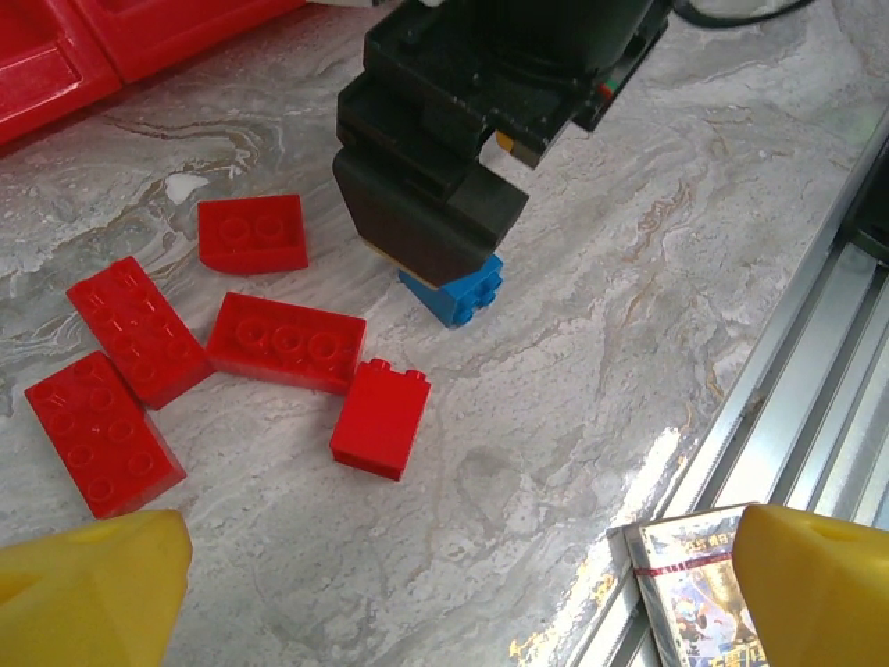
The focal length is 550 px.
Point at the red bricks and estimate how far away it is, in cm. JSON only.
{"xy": [284, 341], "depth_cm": 24.1}
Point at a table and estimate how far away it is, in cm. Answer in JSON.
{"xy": [667, 280], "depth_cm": 30.6}
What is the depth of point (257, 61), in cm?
32.8
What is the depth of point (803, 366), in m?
0.298
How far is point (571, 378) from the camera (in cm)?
27.4
